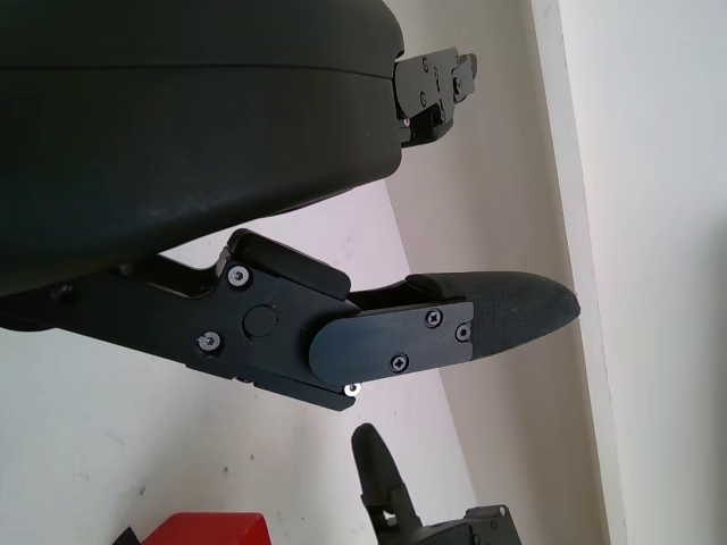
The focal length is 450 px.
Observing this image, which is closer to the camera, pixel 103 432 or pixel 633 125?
pixel 103 432

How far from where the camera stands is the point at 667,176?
1.534 feet

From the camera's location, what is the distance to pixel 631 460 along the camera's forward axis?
0.613 m

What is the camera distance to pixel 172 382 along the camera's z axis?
0.227 m

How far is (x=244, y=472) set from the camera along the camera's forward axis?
275 millimetres

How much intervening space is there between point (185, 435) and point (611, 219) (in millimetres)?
478

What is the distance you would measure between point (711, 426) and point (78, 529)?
0.694 metres

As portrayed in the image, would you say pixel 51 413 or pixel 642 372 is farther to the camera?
pixel 642 372

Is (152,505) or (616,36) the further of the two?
(616,36)

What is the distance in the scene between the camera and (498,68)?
46.4 cm

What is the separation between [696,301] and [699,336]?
48 mm

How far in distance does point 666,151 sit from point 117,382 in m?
0.529

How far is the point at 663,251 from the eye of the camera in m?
0.497

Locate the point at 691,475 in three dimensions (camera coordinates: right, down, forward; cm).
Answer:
(44.8, 28.2, 60.2)

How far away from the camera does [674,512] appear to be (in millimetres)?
631

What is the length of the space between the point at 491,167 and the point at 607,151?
0.120 m

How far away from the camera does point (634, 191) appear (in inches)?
18.90

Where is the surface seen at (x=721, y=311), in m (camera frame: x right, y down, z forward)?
(0.415, 0.050, 0.509)

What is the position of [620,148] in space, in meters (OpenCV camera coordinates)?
(0.273, -0.128, 0.467)

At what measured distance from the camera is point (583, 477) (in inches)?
26.16

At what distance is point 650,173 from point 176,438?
50.6 cm
